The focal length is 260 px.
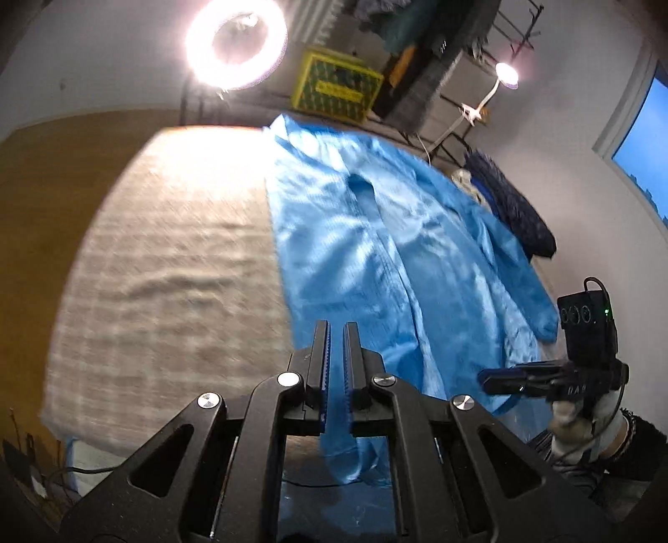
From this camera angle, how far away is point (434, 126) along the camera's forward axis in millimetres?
1429

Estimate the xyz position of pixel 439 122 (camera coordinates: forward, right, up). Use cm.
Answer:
(139.3, 68.9, 93.9)

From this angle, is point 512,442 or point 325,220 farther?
point 325,220

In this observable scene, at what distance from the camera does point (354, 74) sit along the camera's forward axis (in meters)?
0.876

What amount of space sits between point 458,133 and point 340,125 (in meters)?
0.850

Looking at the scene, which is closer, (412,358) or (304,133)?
(412,358)

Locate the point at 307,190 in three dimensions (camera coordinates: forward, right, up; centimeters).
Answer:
(43.7, -4.7, 13.3)

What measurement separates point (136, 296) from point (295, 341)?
0.659ft

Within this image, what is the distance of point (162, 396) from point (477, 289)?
0.514 metres

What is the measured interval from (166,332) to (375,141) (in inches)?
26.45

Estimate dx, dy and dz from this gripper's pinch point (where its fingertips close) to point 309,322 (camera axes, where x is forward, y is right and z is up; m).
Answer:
(0.145, -0.026, -0.026)

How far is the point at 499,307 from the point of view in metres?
0.419

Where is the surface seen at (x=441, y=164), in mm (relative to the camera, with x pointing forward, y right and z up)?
(1460, 689, 651)

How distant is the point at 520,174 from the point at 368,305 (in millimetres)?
1622

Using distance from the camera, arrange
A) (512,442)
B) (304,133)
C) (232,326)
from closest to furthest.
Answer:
(512,442) < (232,326) < (304,133)

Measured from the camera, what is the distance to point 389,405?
2.82 inches

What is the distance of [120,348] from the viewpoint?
0.633ft

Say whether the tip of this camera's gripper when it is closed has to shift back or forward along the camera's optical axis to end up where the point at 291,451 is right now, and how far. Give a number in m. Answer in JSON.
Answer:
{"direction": "forward", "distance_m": 0.070}

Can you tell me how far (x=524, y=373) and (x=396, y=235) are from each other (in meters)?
0.330

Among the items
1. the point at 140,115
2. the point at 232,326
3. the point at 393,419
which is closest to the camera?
the point at 393,419

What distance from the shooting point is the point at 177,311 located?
250 mm

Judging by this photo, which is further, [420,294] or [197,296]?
[420,294]

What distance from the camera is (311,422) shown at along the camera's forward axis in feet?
0.216

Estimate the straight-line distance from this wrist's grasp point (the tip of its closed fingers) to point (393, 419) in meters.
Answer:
0.068

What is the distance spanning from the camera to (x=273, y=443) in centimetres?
5.1

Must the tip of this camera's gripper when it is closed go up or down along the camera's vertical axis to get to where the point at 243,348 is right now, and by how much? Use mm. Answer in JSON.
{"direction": "down", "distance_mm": 53}

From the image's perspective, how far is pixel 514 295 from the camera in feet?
1.571
